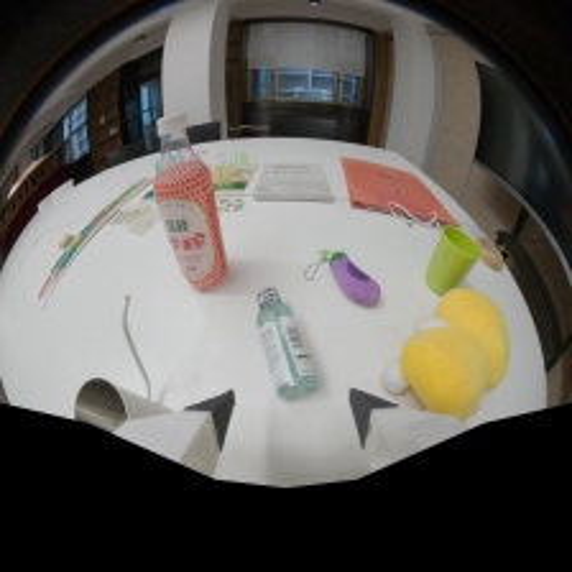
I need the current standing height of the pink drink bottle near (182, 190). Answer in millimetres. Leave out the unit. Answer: 212
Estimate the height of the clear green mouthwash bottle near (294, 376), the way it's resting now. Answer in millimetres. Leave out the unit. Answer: 43
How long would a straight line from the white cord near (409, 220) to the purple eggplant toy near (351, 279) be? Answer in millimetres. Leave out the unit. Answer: 268
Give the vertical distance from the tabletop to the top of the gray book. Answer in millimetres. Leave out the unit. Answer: 17
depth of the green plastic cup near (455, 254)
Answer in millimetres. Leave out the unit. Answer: 228
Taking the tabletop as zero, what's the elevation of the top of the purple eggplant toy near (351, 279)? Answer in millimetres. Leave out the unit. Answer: 31
